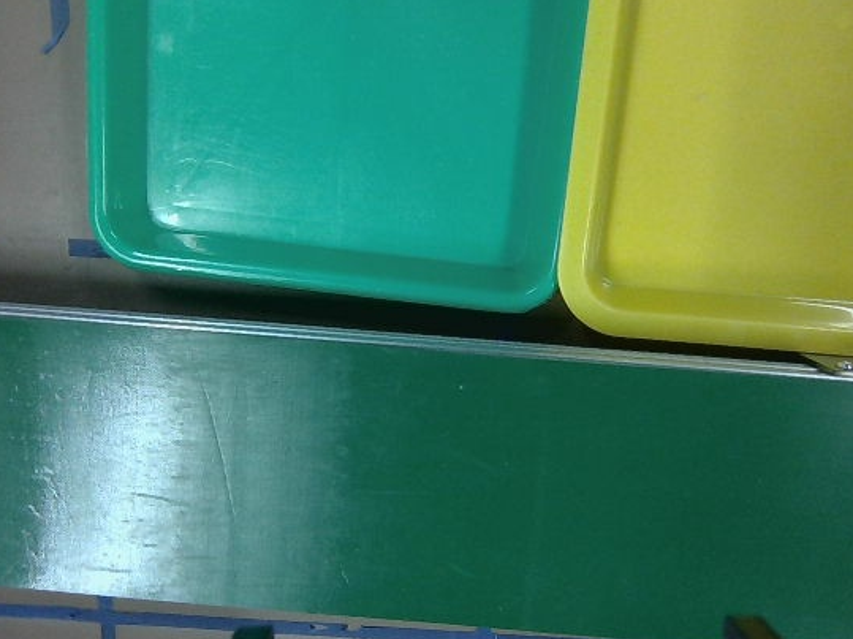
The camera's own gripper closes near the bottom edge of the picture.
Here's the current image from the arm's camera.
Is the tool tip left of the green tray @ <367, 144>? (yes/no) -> No.
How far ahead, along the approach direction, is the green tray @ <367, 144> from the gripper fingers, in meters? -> 0.250m.
